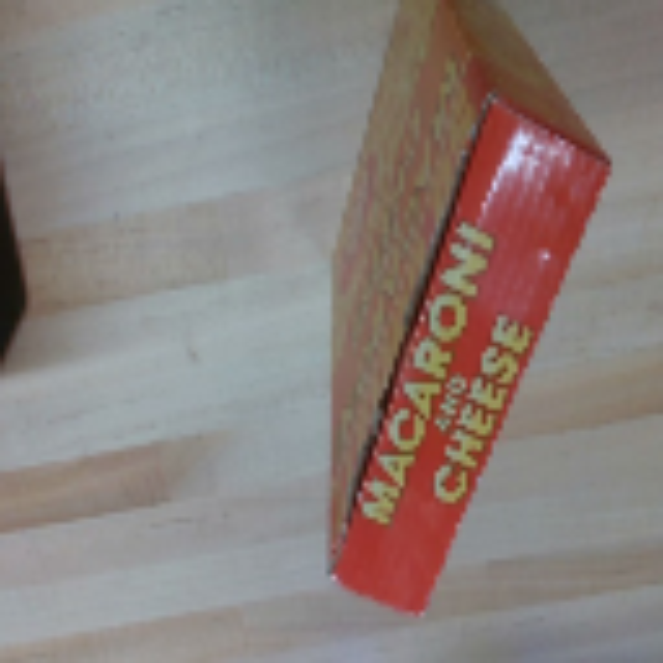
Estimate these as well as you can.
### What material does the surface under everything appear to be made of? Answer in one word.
Wood

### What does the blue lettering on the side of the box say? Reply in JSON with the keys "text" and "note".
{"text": "MACARONI AND CHEESE", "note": "The lettering is yellow, not blue."}

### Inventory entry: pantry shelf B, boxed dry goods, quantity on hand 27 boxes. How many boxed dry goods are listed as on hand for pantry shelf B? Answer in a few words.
27 boxes

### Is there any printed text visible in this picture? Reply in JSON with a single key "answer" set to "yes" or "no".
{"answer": "yes"}

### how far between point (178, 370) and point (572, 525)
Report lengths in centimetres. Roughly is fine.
26

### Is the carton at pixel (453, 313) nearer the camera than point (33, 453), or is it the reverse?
carton at pixel (453, 313)

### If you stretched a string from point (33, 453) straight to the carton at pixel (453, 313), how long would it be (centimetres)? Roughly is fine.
31

